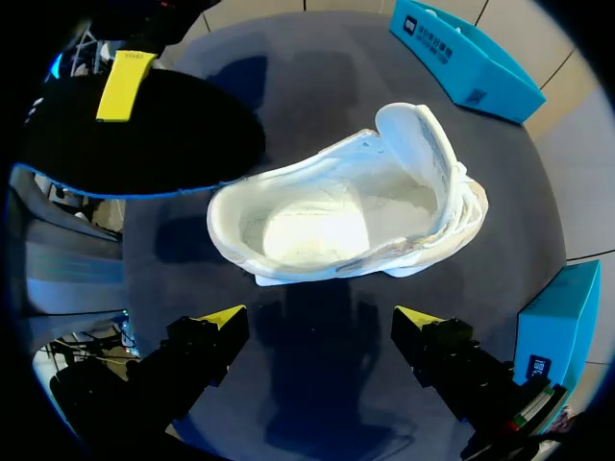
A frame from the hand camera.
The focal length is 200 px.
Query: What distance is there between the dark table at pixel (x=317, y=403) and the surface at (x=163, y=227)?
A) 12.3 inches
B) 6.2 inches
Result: A
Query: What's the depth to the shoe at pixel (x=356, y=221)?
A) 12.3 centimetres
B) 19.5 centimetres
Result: B
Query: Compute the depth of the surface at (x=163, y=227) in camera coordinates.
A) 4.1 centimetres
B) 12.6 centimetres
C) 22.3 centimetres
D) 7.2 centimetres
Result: C
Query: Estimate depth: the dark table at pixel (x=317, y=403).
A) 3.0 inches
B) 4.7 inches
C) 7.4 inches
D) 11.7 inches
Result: C
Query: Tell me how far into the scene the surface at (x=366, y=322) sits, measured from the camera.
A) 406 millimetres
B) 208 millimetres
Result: B
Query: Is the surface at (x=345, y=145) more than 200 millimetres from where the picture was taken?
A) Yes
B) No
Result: B
